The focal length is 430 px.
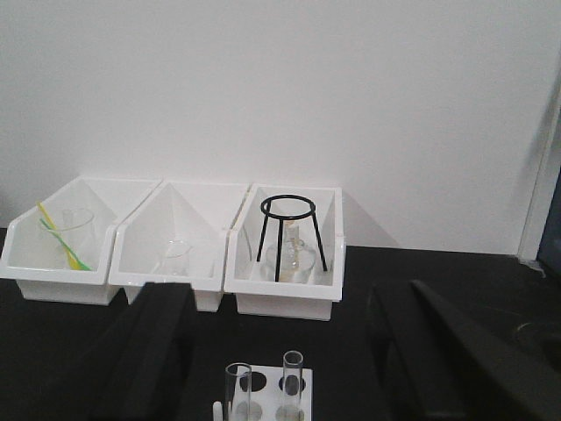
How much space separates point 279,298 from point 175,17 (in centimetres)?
44.2

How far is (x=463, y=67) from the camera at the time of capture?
649 mm

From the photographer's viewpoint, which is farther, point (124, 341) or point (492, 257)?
point (492, 257)

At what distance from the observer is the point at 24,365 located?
1.709 feet

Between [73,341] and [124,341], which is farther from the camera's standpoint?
[73,341]

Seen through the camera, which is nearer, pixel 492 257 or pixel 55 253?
pixel 55 253

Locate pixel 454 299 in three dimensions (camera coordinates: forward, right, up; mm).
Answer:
(644, 255, -151)

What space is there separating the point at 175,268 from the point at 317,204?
25.8cm

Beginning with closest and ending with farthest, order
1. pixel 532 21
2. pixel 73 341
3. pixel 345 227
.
1. pixel 73 341
2. pixel 532 21
3. pixel 345 227

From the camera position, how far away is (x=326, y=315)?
588 millimetres

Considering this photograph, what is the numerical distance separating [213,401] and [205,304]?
0.15m

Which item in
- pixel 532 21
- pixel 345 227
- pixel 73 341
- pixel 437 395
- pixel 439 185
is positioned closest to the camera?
pixel 437 395

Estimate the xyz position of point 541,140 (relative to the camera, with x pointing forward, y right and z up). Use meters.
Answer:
(0.680, 0.403, 0.086)

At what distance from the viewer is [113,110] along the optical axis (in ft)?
2.40

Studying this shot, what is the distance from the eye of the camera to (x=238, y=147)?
73.5 cm

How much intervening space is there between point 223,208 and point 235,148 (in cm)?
11.0

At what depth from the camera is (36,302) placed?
0.63 metres

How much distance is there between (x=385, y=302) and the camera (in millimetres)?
101

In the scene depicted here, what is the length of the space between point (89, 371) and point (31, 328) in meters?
0.60

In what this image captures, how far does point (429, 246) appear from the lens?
769 mm

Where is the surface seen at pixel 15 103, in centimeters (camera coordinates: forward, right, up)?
(74.3, -44.8, 15.8)

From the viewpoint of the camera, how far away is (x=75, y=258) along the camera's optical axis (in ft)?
2.20

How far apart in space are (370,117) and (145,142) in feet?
1.25
